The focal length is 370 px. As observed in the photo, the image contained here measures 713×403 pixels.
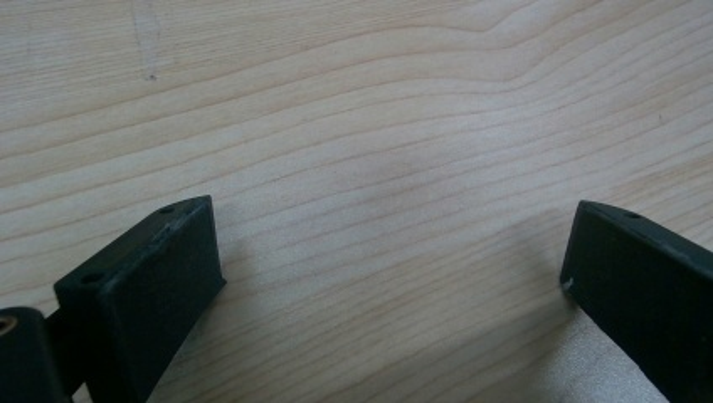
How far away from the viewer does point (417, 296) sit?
0.096 metres

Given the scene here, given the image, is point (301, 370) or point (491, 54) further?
point (491, 54)

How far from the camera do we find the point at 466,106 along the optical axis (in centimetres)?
12.2

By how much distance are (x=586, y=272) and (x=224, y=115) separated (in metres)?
0.112

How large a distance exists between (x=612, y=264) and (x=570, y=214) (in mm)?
35

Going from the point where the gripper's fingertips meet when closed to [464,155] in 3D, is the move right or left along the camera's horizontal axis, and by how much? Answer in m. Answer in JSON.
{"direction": "right", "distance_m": 0.024}

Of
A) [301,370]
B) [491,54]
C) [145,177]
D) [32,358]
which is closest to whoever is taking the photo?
[32,358]

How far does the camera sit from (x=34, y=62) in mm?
129

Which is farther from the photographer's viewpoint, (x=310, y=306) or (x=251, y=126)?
(x=251, y=126)

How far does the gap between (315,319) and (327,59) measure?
0.292 feet

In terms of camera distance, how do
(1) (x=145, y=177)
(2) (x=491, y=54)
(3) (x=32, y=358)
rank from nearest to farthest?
(3) (x=32, y=358) < (1) (x=145, y=177) < (2) (x=491, y=54)

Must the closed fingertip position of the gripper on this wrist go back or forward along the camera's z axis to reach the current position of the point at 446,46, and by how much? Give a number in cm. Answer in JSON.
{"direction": "forward", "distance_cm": 2.0}

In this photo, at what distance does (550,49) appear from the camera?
0.436 feet

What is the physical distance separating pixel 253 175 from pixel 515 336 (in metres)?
0.085

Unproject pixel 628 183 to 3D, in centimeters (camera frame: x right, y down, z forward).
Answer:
(8.3, -0.6, 11.0)

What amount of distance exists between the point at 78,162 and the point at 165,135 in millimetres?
27

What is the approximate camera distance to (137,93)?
12.3 cm

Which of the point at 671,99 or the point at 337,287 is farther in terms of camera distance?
the point at 671,99

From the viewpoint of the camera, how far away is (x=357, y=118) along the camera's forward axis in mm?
120

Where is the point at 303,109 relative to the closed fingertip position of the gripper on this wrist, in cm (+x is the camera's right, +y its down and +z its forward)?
(-2.7, -3.8, 0.7)

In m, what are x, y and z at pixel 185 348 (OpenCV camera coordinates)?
(-0.042, 0.036, 0.090)

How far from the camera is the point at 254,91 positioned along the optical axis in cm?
12.4

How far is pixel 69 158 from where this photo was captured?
0.369 feet

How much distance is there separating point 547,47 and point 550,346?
105 mm

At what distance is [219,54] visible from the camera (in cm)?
13.1

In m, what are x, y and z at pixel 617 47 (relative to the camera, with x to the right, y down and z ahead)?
(0.096, -0.057, 0.133)

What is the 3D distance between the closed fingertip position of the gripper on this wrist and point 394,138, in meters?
0.028
